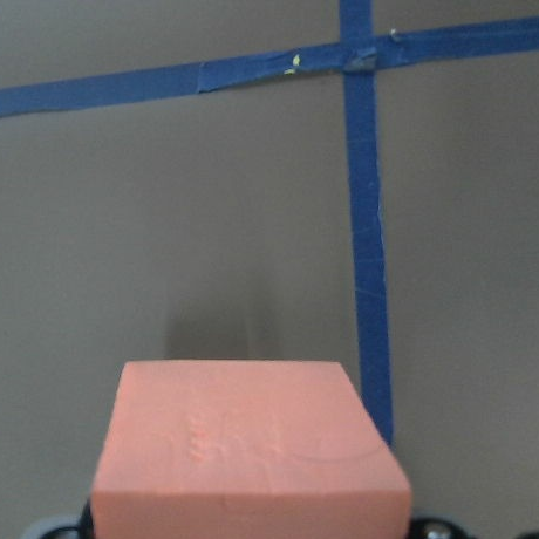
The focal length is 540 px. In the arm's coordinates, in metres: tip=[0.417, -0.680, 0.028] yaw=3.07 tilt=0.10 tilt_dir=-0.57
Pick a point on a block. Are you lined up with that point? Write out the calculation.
Block: pixel (234, 462)
Going straight down, the gripper lands at: (234, 443)
Gap right in the picture ≈ 0.001 m
Gap up in the picture ≈ 0.021 m (measured in the arm's xy plane; from this camera angle, the point appears below the landing spot)
Picture right, in the arm's axes = (cos(yaw), sin(yaw)) = (cos(3.07), sin(3.07)) = (-0.997, 0.072)
Picture up, in the arm's axes = (-sin(yaw), cos(yaw)) = (-0.072, -0.997)
Move = gap right × picture right + gap up × picture up = 0.001 × (-0.997, 0.072) + 0.021 × (-0.072, -0.997) = (-0.003, -0.021) m
Goal = tip + move = (0.417, -0.680) + (-0.003, -0.021) = (0.414, -0.701) m
Length of the move = √((-0.003)² + (-0.021)²) = 0.021 m
Lined up (within 0.02 m)? 0.021 ≥ 0.02, so no
